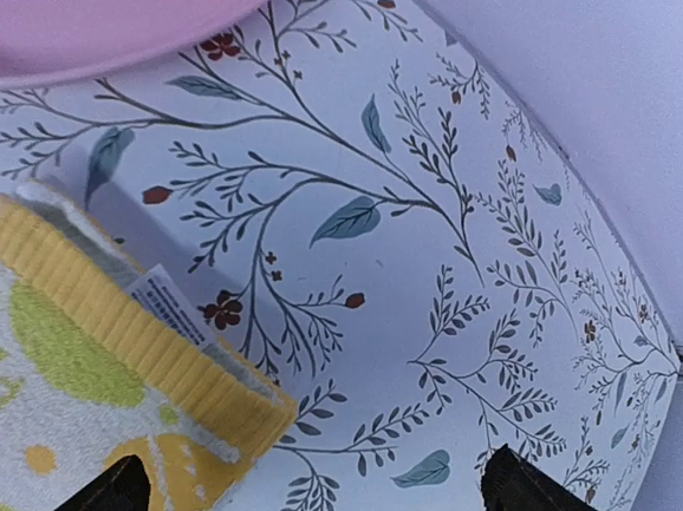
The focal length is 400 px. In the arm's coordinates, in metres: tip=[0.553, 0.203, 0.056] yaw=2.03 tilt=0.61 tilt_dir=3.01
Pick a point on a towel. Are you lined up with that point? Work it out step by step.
Towel: pixel (58, 380)
Going straight down, the gripper lands at: (285, 447)
Gap right in the image ≈ -0.069 m
Gap up in the image ≈ 0.022 m
Image right, in the arm's axes = (cos(yaw), sin(yaw)) = (cos(2.03), sin(2.03)) = (-0.443, 0.896)
Image up, in the arm's axes = (-sin(yaw), cos(yaw)) = (-0.896, -0.443)
Move = gap right * image right + gap up * image up = -0.069 * (-0.443, 0.896) + 0.022 * (-0.896, -0.443) = (0.011, -0.072) m
Goal = tip + move = (0.553, 0.203) + (0.011, -0.072) = (0.564, 0.131) m
Length of the move = sqrt(0.011^2 + (-0.072)^2) = 0.073 m
Lined up (within 0.02 m)? 0.073 >= 0.02, so no
